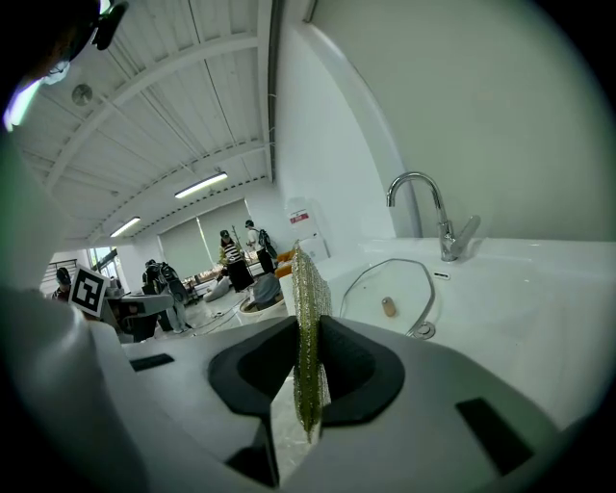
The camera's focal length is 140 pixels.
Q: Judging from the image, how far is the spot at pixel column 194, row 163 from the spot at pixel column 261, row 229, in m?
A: Approximately 2.21 m.
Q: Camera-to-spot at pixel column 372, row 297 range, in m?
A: 0.47 m.
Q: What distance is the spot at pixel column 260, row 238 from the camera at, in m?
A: Roughly 3.78 m.
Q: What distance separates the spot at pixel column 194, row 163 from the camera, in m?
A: 2.16 m from the camera.
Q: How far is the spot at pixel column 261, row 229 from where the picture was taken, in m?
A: I'd estimate 3.81 m.
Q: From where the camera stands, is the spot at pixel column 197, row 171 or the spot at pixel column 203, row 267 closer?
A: The spot at pixel column 197, row 171, by the look of it.
